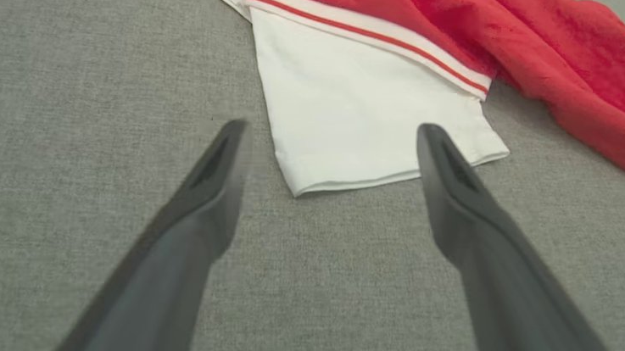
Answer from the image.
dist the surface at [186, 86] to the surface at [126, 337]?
6.6 in

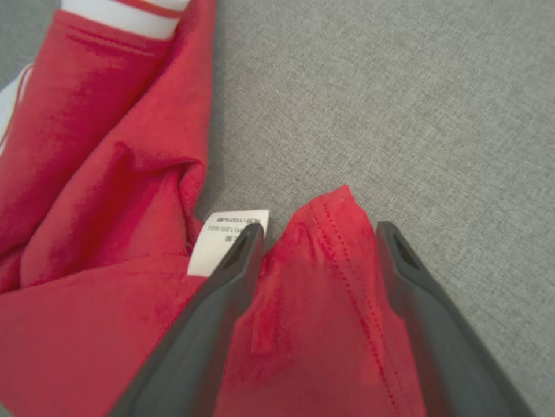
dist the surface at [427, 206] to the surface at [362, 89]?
2.6 in

